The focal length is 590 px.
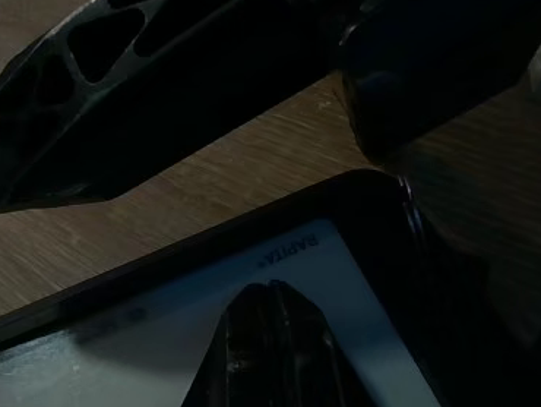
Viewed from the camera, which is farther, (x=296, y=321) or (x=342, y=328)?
(x=342, y=328)

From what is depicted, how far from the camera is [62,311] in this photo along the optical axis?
0.397ft

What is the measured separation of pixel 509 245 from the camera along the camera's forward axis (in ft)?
0.439

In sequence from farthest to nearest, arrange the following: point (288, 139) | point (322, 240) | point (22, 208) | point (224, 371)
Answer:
1. point (288, 139)
2. point (322, 240)
3. point (22, 208)
4. point (224, 371)

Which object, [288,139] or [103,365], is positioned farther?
[288,139]

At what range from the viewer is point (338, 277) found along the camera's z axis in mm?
116

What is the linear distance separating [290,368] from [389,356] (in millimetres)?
34

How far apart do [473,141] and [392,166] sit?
0.023 m

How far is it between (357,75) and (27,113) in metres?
0.050

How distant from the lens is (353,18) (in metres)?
0.077

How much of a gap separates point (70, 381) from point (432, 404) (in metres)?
0.068

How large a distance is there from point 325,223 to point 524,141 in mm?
64

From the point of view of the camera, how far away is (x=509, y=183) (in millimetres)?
146

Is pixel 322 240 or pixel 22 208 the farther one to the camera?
pixel 322 240

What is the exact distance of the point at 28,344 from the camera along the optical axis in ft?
0.389

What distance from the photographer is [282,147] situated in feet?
0.533

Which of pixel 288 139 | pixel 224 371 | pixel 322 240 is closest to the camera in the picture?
pixel 224 371

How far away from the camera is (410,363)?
10.3cm

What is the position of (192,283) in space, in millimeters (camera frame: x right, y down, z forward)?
(-16, 17, 120)

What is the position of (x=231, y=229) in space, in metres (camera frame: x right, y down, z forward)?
(-0.008, 0.006, 0.127)

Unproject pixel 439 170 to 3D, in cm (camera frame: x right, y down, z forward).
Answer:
(4.2, -0.8, 15.0)

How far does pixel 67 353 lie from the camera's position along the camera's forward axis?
0.115 meters
